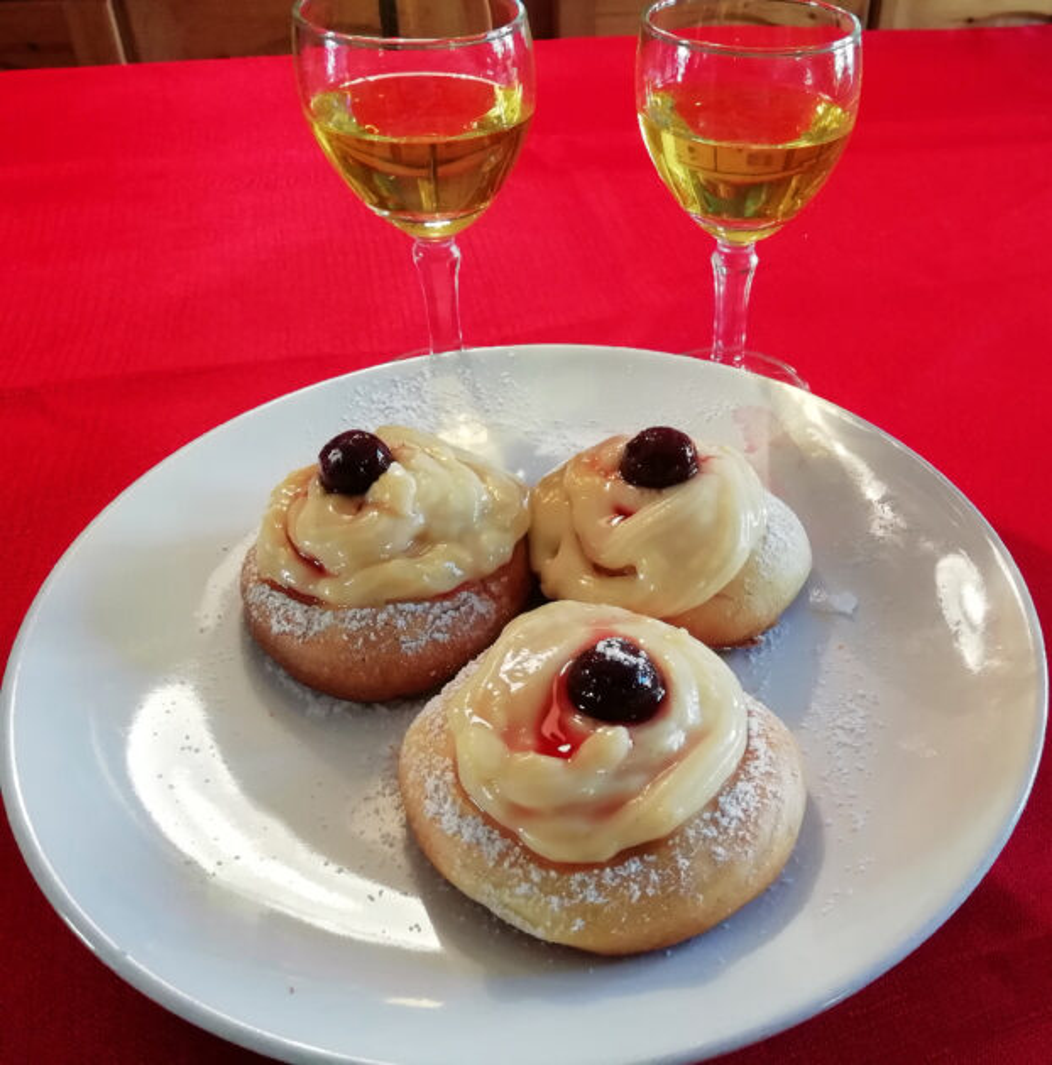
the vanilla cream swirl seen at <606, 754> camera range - 35.5 cm
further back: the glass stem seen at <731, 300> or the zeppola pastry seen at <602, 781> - the glass stem
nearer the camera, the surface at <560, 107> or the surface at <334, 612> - the surface at <334, 612>
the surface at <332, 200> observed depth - 67.2 cm
